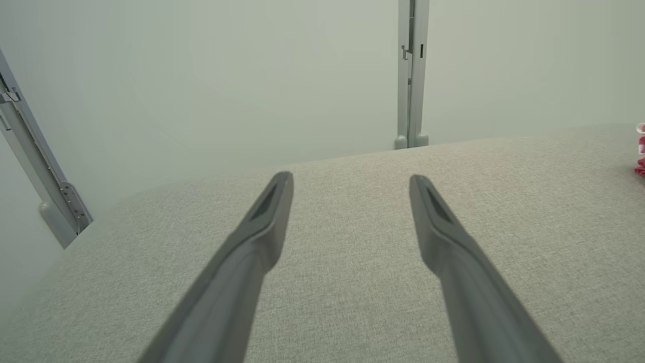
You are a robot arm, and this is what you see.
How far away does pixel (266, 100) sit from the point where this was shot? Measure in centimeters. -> 80.7 cm
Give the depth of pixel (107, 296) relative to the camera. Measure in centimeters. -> 30.1 cm
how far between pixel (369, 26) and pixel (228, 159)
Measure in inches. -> 21.4 in
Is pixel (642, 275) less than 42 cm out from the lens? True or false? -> True
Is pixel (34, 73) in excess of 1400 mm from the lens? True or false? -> False
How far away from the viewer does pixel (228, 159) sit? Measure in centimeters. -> 88.2 cm
